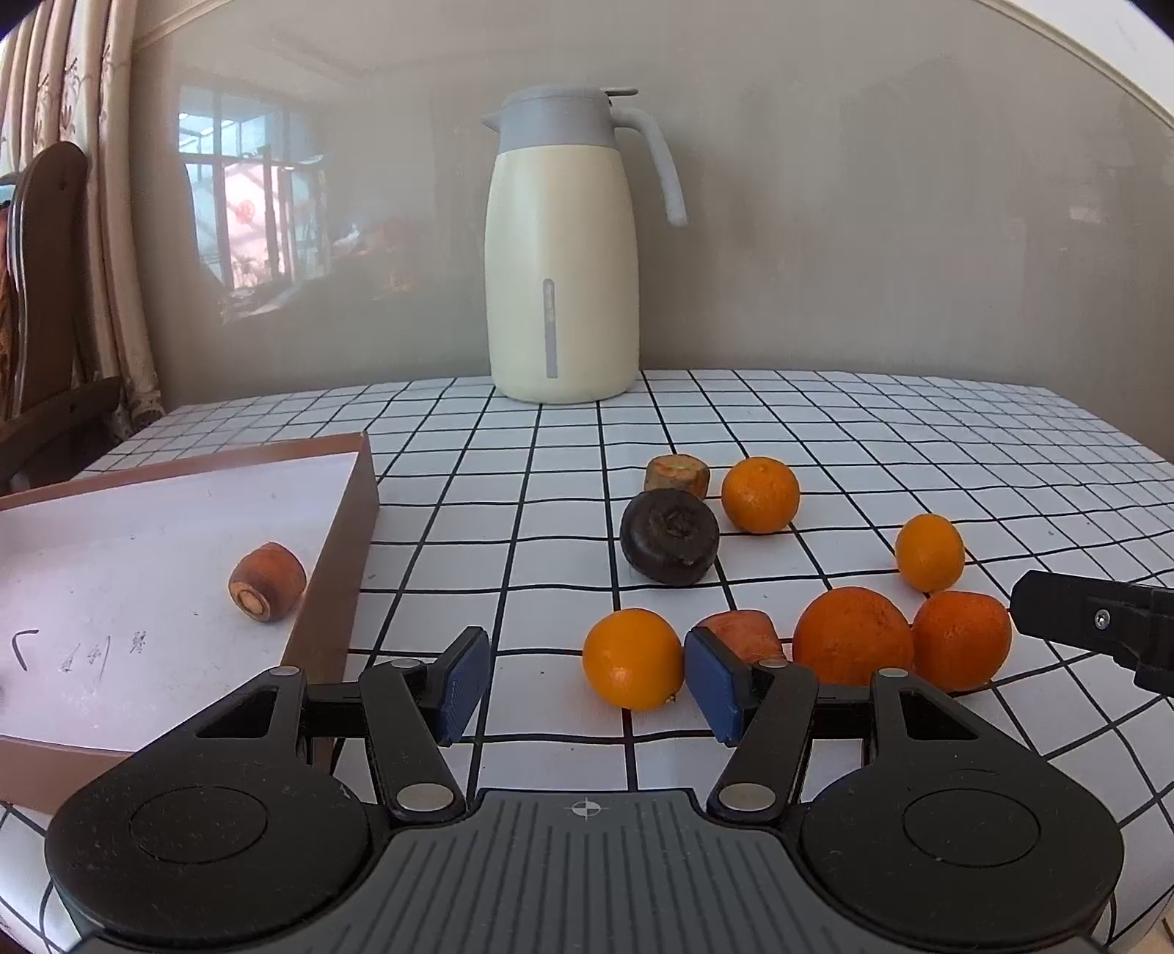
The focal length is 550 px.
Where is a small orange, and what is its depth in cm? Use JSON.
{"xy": [633, 660], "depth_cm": 16.2}
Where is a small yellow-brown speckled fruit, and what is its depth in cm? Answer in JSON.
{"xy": [266, 581], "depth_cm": 19.6}
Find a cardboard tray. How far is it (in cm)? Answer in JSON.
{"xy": [124, 634], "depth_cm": 18.7}
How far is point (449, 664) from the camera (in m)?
0.107
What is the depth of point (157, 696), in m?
0.160
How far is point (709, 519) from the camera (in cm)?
23.4
